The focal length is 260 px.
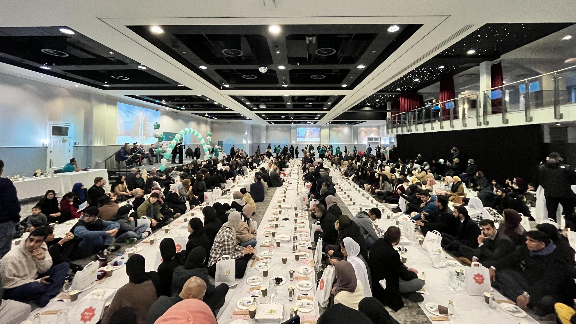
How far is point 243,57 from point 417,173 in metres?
7.64

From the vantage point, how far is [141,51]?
6.23 meters

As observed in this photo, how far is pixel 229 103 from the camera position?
14.5m

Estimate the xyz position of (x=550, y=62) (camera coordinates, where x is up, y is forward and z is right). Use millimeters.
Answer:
(3784, 9820, 10005)

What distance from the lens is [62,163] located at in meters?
10.3

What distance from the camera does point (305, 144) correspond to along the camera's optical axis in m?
31.7

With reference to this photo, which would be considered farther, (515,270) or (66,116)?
(66,116)

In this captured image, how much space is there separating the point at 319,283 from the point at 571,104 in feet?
25.2

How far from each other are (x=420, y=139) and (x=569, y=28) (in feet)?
28.7

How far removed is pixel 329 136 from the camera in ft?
104

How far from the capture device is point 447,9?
418 cm

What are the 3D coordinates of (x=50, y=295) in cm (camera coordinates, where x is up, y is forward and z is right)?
(-153, 296, -273)

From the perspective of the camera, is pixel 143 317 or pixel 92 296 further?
pixel 92 296

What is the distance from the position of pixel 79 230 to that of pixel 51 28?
13.8 ft

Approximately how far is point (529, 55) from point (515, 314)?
1059cm

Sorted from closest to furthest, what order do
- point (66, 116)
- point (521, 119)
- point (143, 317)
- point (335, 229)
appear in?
point (143, 317) < point (335, 229) < point (521, 119) < point (66, 116)

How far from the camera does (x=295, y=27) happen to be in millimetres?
5105

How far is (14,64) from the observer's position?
24.7 ft

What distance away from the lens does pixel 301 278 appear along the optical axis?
3.39 metres

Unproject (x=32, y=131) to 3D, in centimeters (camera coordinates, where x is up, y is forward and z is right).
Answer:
(110, 926, -919)

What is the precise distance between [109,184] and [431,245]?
41.1 ft

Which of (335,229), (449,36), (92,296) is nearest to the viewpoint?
(92,296)

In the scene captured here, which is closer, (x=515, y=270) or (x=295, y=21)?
(x=515, y=270)
